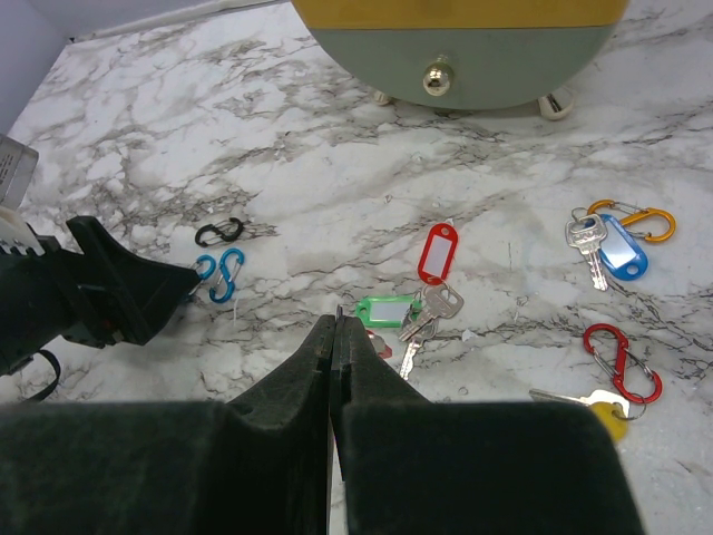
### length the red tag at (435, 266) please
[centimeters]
4.8 cm

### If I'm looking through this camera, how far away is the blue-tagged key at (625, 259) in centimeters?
27.5 cm

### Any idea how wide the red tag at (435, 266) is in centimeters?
2.3 cm

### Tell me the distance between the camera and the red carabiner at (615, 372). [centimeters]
25.1 cm

